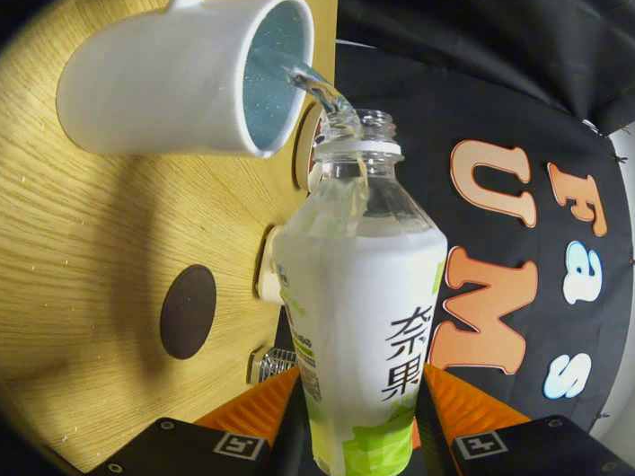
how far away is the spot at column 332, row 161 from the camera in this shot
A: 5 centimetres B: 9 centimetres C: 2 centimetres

B

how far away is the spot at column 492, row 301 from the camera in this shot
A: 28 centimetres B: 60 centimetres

B

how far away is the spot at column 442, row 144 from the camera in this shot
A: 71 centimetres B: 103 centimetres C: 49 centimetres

A

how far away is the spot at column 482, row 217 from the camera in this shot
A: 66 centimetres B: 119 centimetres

A

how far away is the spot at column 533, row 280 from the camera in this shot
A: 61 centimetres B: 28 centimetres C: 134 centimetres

A

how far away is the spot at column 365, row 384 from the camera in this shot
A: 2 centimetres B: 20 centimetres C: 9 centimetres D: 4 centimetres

C

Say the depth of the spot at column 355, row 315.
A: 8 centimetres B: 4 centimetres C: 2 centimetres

A

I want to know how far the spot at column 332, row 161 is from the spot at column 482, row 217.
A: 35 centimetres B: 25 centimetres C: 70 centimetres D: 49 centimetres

C

